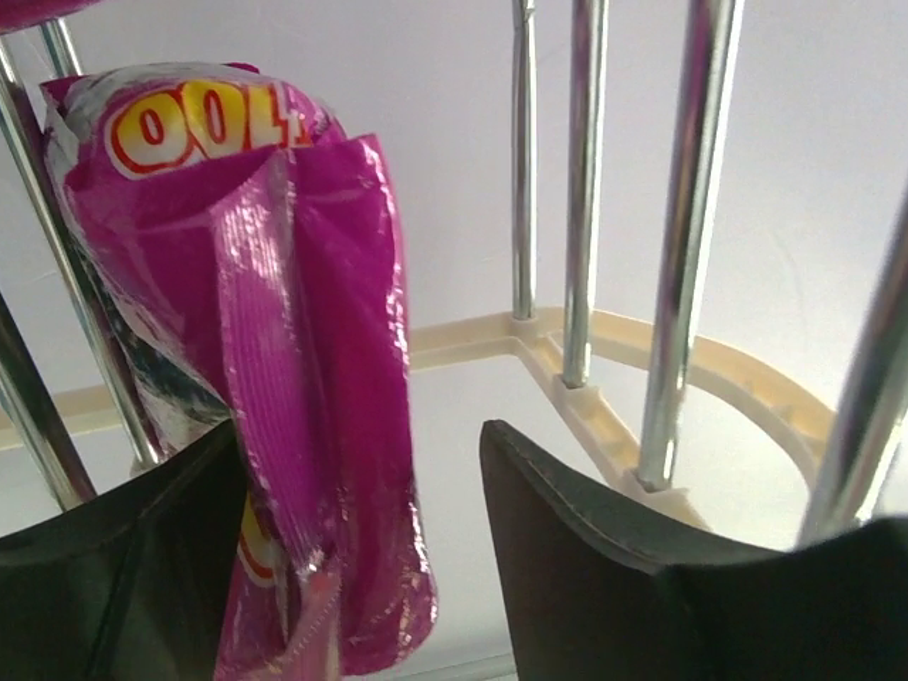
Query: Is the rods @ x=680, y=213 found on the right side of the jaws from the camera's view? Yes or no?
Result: yes
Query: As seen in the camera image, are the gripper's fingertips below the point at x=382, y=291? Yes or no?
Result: Yes.
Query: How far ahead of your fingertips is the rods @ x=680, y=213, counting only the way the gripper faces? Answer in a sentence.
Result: Looking down the gripper's axis, the fingertips are behind the rods @ x=680, y=213 by 1.4 in.
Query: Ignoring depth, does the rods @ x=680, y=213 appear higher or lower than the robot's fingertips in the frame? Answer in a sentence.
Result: In the frame, the rods @ x=680, y=213 appears higher than the robot's fingertips.
